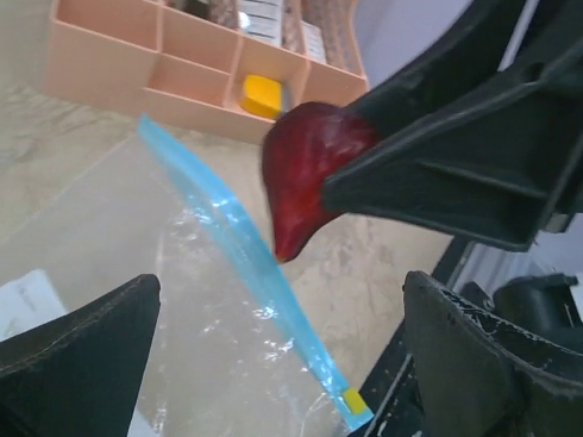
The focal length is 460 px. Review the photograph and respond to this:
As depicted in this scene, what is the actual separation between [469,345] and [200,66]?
41.5cm

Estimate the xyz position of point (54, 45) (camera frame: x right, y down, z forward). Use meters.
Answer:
(-0.192, -0.140, 0.373)

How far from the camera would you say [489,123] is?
0.157 meters

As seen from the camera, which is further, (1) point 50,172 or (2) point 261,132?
(2) point 261,132

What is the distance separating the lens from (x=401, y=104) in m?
0.194

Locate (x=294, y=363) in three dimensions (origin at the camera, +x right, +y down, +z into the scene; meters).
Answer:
(0.002, 0.086, 0.276)

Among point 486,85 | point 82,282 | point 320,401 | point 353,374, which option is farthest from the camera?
point 353,374

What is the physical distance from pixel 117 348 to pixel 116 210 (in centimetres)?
31.0

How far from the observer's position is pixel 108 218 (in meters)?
0.398

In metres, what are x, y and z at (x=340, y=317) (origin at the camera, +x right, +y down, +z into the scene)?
(0.051, 0.101, 0.474)

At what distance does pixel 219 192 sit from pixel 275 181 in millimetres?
97

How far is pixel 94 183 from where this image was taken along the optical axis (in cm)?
40.5

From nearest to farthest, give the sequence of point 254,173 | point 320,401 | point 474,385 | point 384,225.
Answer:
1. point 474,385
2. point 320,401
3. point 254,173
4. point 384,225

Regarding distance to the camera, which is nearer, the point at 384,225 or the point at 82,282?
the point at 82,282

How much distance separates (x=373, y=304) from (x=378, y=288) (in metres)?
0.023

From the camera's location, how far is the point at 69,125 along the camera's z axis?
0.419 m

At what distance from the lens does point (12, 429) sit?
7.5cm

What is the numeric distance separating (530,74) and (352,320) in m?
0.368

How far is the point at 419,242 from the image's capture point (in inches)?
23.37

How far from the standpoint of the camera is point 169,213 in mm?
430

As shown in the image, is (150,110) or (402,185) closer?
(402,185)

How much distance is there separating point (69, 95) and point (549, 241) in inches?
27.13

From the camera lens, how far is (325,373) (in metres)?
0.277
